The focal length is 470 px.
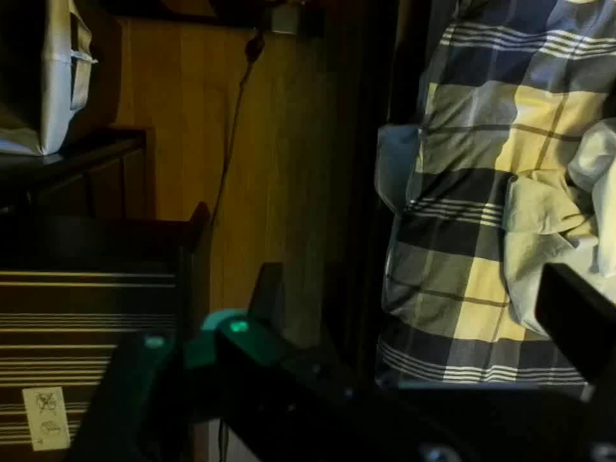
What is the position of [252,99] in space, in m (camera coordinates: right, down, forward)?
(-0.155, -0.368, 1.326)

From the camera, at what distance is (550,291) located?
0.150 meters

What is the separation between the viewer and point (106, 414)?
0.282ft

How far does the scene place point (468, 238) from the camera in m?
0.845

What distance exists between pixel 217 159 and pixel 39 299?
0.812 meters

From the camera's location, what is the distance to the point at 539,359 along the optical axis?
2.996ft

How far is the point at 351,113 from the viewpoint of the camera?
53.51 inches

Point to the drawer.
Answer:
(34, 359)

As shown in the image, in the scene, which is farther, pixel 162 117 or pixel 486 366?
pixel 162 117

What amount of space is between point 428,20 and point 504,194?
0.342 metres

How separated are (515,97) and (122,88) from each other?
0.996 meters

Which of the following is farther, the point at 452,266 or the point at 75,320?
the point at 452,266

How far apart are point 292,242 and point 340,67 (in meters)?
0.534

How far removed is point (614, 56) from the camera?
2.482 feet

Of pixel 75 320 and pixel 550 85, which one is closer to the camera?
pixel 75 320

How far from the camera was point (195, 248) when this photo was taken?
21.33 inches

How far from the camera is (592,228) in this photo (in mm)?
809

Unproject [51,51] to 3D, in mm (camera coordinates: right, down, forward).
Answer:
(-410, -287, 764)
